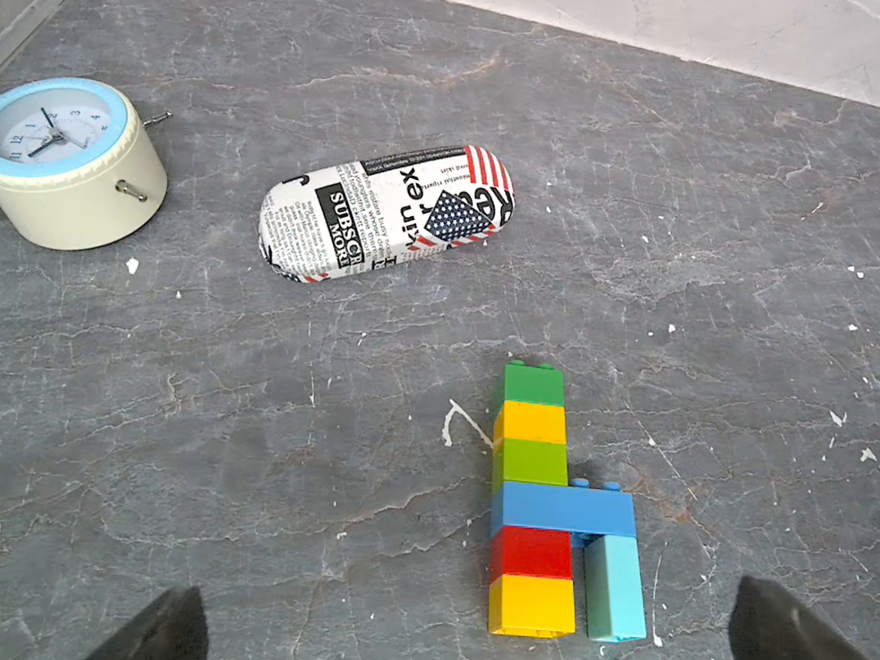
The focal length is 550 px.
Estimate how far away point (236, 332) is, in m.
0.308
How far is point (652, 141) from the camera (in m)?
0.452
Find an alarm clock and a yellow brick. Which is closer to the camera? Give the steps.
Alarm clock: at (58, 155), depth ~ 29.5 cm
Yellow brick: at (528, 602), depth ~ 23.4 cm
Comparison: 23.4 < 29.5
Closer: yellow brick
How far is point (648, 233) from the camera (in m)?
0.398
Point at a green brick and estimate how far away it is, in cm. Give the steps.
Location: (528, 462)
Edges: (494, 464), (566, 461)
Apparent span = sqrt((566 - 494)**2 + (464 - 461)**2) = 72 px
Real span ~ 3.6 cm
Distance from the camera = focal length * real span / apparent span = 550 * 3.6 / 72 = 27.5 cm
